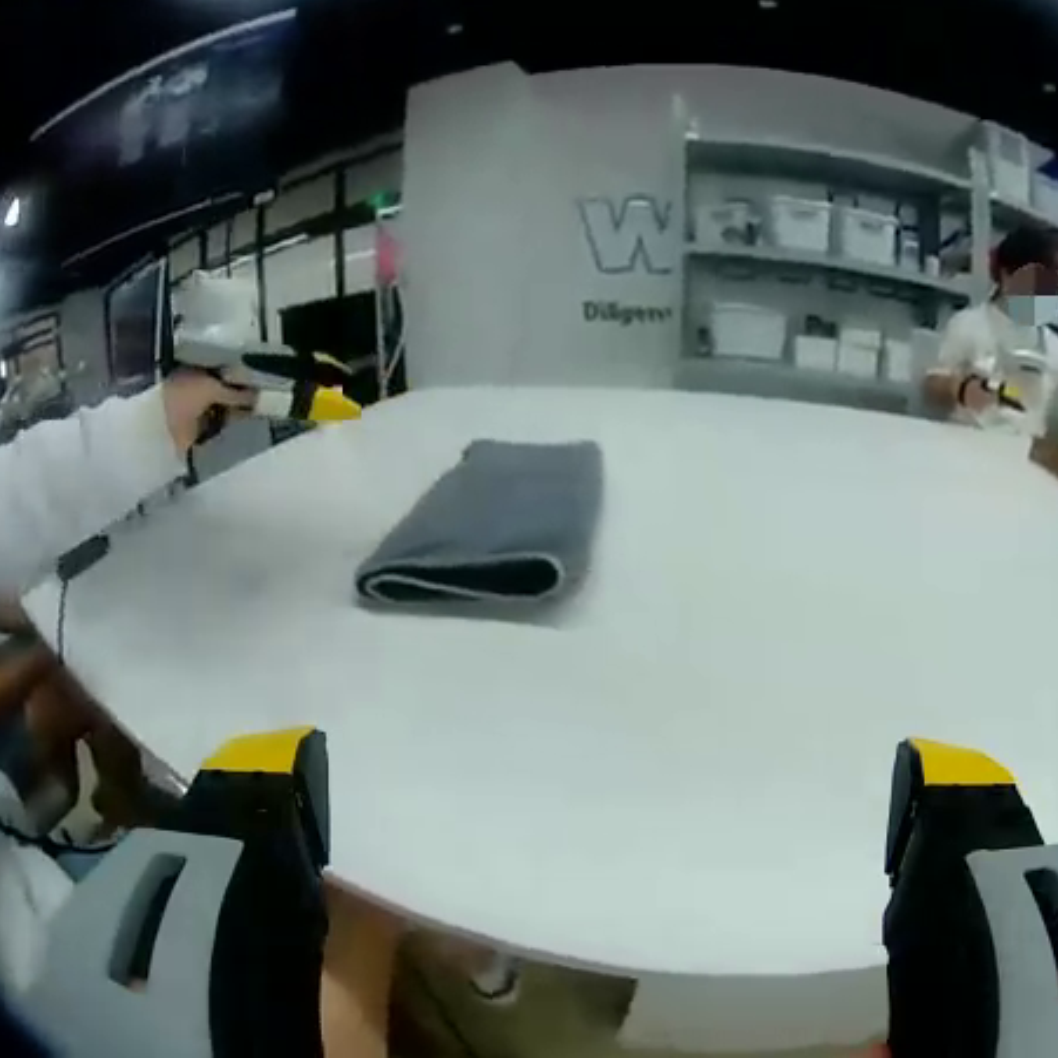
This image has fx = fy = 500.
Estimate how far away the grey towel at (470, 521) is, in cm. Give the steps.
Real span ≈ 18.5 cm
Opposite edges: (399, 521), (597, 521)
Span in pixels = 597 - 399 = 198 px
Distance from the camera = focal length × real span / span in pixels = 500 × 18.5 / 198 = 46.7 cm
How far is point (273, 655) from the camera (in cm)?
30.5
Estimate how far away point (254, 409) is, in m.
0.34
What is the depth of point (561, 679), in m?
0.30
